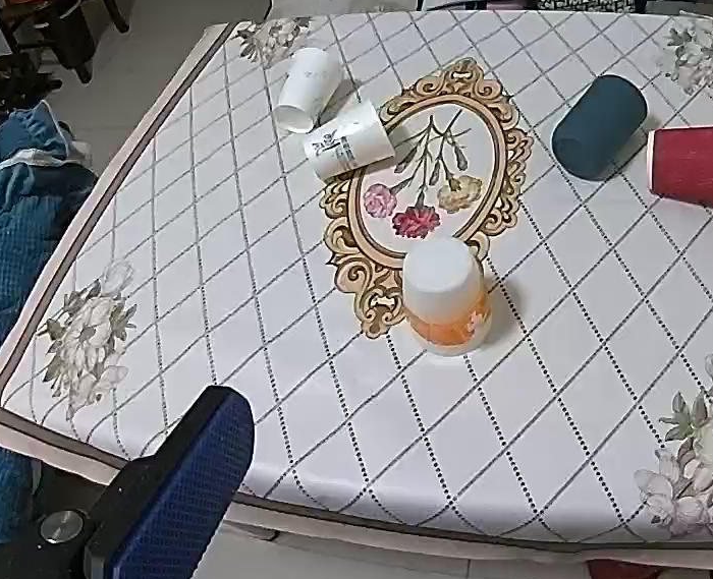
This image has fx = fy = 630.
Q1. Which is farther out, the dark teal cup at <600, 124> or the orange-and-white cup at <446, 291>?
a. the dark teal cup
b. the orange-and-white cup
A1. a. the dark teal cup

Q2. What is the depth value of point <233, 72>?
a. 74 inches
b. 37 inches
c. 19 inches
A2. b. 37 inches

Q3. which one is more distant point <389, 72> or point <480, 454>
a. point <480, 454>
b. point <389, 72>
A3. b. point <389, 72>

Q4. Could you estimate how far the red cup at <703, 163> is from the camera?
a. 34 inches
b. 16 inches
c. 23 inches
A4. c. 23 inches

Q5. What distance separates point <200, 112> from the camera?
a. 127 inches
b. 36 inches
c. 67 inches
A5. b. 36 inches

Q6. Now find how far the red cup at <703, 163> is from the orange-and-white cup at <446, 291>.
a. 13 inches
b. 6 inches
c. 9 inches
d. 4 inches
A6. a. 13 inches

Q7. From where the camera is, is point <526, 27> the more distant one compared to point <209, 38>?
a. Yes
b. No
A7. b. No

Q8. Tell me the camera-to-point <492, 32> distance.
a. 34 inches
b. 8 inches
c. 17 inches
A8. a. 34 inches

